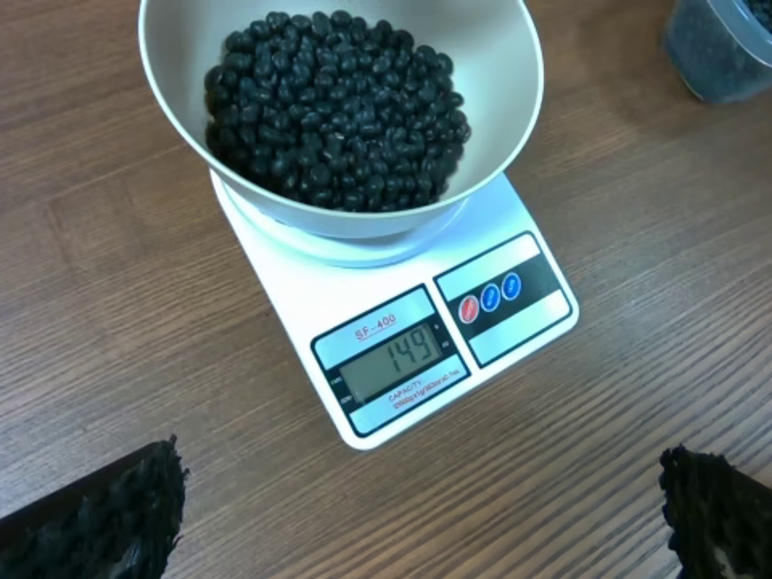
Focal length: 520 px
Q: wrist camera vertical offset from the gripper's centerline to the bowl seen at (515, 116)
Measure in centimeters. A rough figure will do. Leave out the unit. Use signs: + is up.
A: +4
Q: Which way is the bowl seen at (515, 116), left or right of the gripper jaws?
A: right
Q: how far is the bowl seen at (515, 116) in front of gripper along the direction its pointing
Measure in centimeters. A rough figure will do. Leave out the unit.
A: 18
